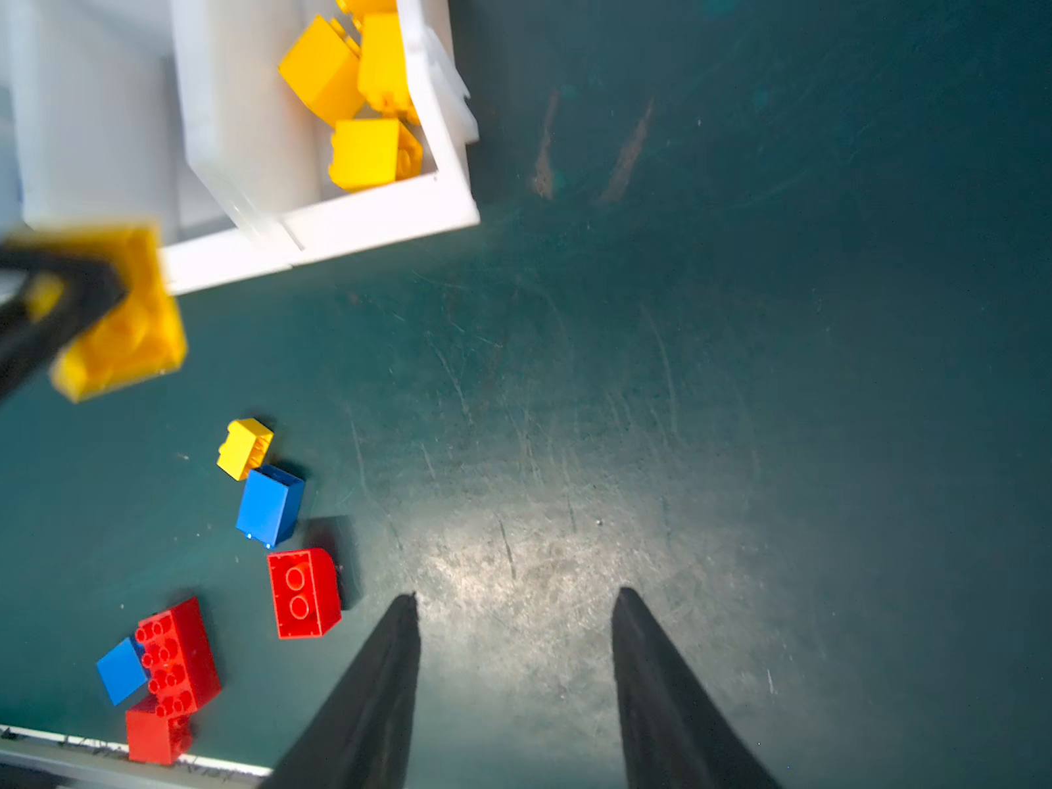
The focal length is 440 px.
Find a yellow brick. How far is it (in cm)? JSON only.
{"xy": [378, 154], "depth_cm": 23.9}
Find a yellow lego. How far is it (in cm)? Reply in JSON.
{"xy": [321, 61], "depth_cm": 24.7}
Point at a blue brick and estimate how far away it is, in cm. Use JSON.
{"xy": [273, 488], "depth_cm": 27.9}
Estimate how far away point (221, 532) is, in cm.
31.0
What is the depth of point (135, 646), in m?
0.313
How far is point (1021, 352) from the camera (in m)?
0.194
